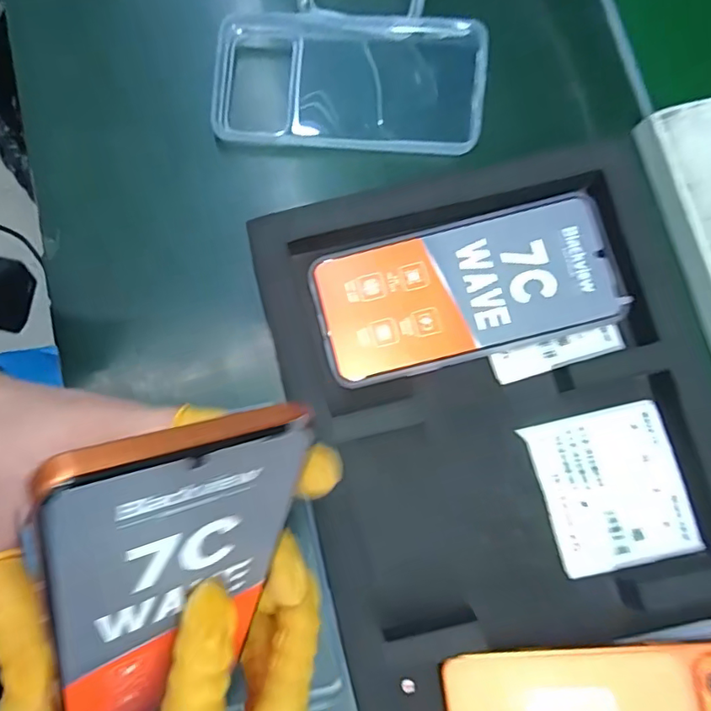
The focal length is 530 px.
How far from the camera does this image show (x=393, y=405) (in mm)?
287

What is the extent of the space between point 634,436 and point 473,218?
5.95 inches

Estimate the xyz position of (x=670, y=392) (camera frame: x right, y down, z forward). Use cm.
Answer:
(16.9, 2.1, 31.2)

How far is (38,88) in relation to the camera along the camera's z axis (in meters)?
0.332

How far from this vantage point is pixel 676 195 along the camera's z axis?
33.3 cm

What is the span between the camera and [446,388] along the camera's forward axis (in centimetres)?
31.1

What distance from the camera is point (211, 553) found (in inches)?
6.22

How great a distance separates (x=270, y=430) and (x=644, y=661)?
0.245 m

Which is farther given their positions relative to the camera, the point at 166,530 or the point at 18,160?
the point at 18,160

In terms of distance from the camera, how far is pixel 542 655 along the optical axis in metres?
0.274

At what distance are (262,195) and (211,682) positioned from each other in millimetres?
291

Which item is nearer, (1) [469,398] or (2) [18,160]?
(1) [469,398]

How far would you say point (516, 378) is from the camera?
1.039 feet

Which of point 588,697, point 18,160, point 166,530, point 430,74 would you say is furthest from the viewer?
point 18,160

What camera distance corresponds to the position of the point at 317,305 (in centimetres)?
30.9

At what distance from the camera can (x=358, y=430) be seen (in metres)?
0.284

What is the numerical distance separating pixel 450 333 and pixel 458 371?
0.023 meters

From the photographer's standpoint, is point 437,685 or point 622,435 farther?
point 622,435

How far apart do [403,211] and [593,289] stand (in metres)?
0.113

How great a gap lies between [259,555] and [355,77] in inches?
12.87

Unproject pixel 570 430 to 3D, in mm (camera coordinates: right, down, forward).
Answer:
(118, 43, 313)

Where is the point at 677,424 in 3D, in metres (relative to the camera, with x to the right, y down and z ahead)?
(0.172, 0.038, 0.311)

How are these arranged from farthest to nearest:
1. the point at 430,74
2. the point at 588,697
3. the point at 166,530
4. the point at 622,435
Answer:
1. the point at 430,74
2. the point at 622,435
3. the point at 588,697
4. the point at 166,530
